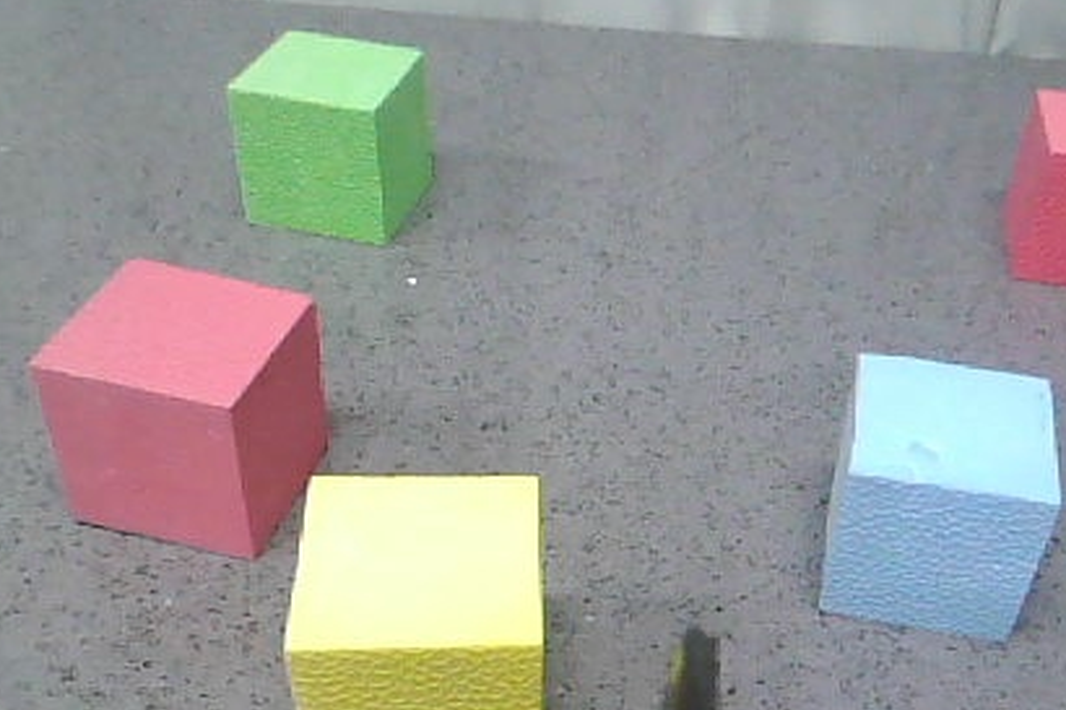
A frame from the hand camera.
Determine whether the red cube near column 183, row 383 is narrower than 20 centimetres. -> yes
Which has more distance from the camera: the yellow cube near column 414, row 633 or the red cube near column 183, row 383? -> the red cube
